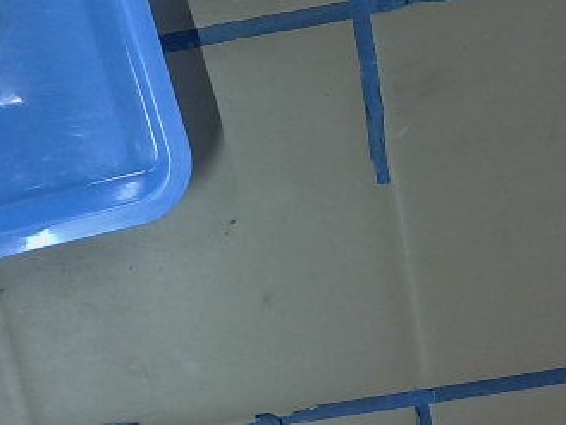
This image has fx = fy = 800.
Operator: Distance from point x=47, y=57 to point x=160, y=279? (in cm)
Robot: 14.6
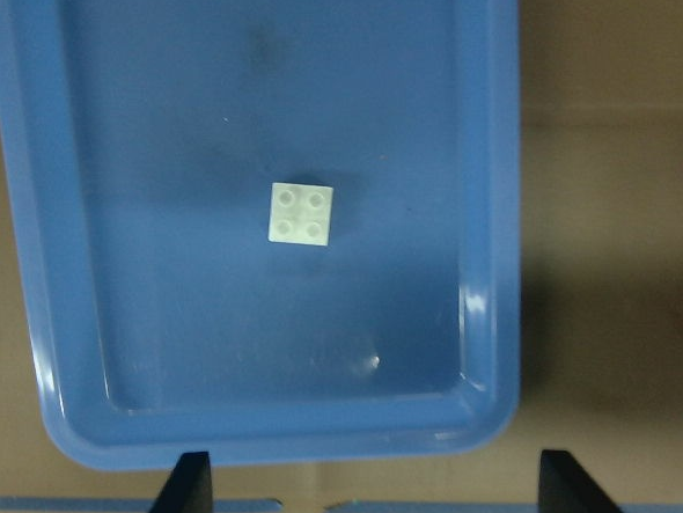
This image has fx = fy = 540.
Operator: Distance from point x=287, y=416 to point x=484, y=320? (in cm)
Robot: 13.3
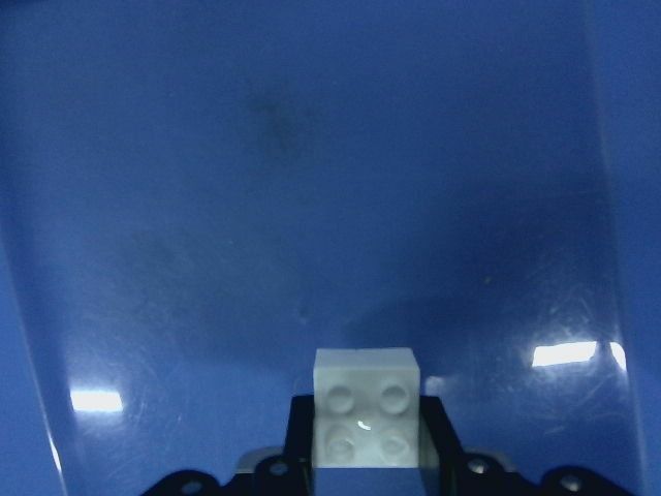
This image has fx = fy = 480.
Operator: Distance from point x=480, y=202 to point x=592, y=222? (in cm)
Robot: 3.6
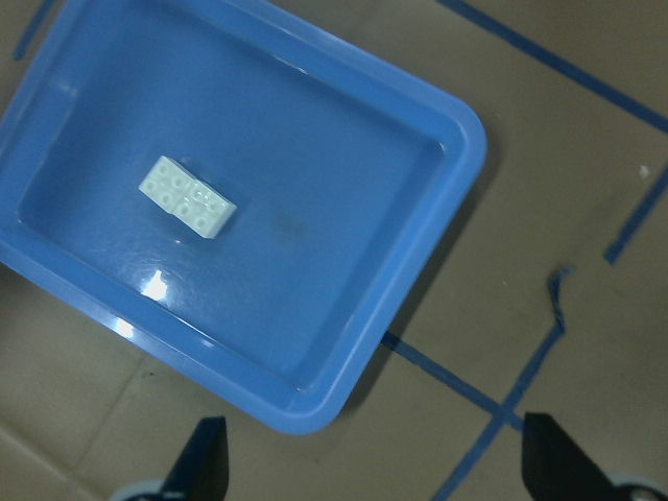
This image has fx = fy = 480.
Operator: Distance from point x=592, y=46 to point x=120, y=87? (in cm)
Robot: 36.5
